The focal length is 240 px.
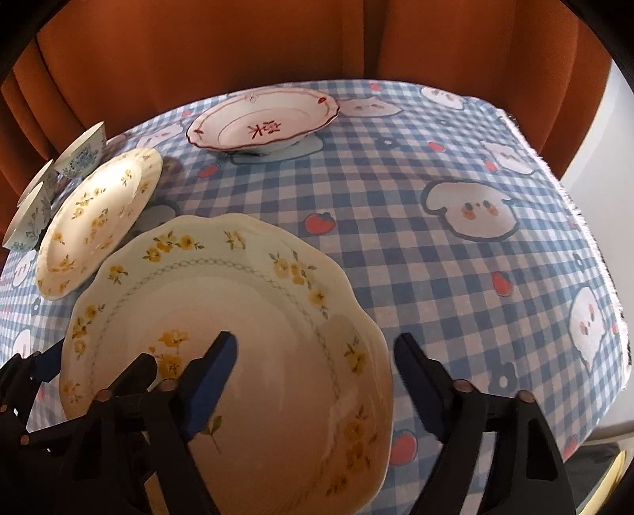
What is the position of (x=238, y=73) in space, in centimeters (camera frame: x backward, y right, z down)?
(-31.0, -13.6, -35.0)

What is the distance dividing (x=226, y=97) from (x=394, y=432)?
19.45 inches

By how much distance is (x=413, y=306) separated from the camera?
0.15 meters

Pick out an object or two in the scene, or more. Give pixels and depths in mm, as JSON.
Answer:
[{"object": "blue checked tablecloth", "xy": [456, 254], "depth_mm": 166}]

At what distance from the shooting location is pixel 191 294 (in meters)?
0.14

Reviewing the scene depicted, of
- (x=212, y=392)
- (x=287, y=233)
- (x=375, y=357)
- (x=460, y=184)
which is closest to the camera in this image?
(x=212, y=392)

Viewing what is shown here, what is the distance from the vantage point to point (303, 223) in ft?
0.60

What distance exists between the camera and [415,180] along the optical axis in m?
0.21

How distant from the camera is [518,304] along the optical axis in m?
0.14

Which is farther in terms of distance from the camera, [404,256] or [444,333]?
[404,256]

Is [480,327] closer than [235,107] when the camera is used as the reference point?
Yes

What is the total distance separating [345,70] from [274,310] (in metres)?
0.43

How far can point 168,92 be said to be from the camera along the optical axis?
0.30 m

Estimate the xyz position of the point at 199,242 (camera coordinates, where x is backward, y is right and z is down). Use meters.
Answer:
(-0.143, -0.074, -0.019)

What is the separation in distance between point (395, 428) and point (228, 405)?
0.308ft

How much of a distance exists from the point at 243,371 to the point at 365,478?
85mm

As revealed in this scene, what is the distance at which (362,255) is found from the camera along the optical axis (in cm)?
16.7

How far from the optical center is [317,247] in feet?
0.56
